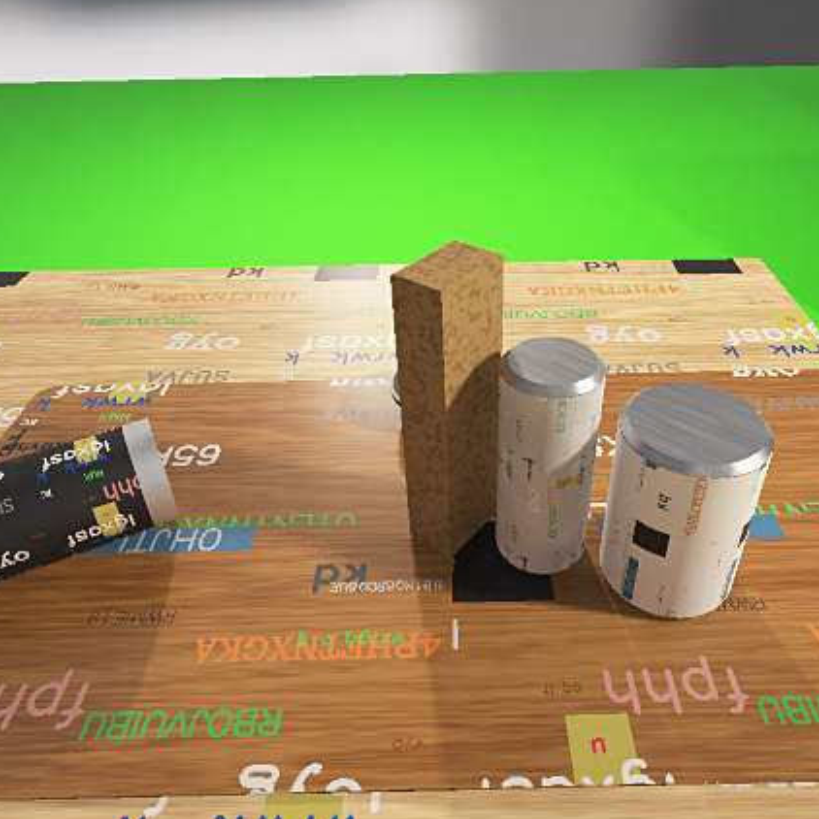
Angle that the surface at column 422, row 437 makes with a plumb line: 0 degrees
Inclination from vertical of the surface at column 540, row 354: 90 degrees
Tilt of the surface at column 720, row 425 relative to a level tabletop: 0 degrees
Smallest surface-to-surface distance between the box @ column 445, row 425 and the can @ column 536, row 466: 1.0 centimeters
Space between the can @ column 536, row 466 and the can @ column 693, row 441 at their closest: 0.9 centimeters
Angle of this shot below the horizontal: 37 degrees
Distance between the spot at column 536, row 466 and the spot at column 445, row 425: 5.1 centimeters
